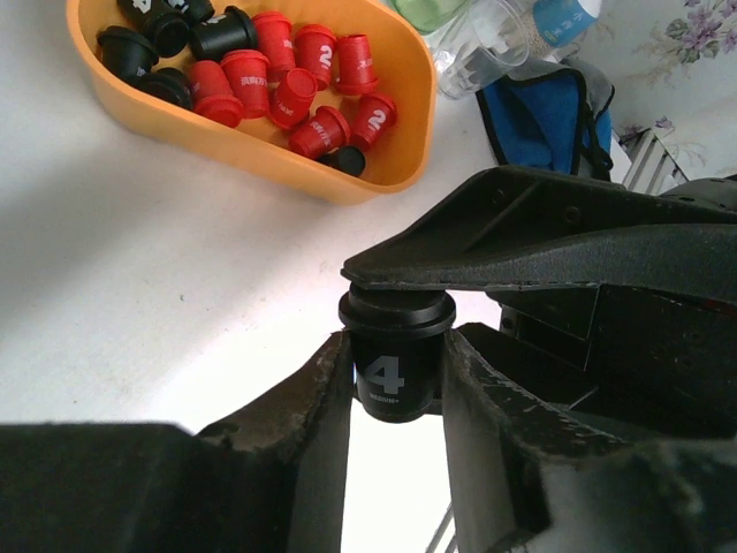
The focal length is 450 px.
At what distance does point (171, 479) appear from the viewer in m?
0.041

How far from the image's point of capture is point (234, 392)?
0.308 meters

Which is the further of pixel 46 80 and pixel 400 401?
pixel 46 80

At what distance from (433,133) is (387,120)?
0.280ft

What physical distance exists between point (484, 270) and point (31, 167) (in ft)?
0.953

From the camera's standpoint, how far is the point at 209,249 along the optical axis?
0.319 m

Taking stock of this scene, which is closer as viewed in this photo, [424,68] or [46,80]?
[46,80]

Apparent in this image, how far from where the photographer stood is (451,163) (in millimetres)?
452

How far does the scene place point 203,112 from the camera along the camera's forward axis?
0.307 m

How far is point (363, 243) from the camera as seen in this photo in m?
0.383

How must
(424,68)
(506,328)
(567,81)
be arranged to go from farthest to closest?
(567,81)
(424,68)
(506,328)

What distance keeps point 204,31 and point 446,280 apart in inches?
11.44

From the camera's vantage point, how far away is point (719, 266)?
121mm

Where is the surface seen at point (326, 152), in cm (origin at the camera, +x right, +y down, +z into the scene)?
(-3.4, -10.0, 35.8)

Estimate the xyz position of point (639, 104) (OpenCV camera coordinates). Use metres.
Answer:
(0.386, -0.249, 0.638)

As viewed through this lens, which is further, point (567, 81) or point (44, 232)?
point (567, 81)

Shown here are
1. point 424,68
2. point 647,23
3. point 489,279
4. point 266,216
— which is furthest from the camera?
point 647,23

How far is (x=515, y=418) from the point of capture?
0.080 meters

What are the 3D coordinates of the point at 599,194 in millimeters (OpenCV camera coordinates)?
(73, -27, 143)

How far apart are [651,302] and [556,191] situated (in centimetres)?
4.9

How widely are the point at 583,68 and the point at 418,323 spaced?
476 mm

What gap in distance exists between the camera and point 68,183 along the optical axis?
285 millimetres

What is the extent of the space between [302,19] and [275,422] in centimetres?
37.7
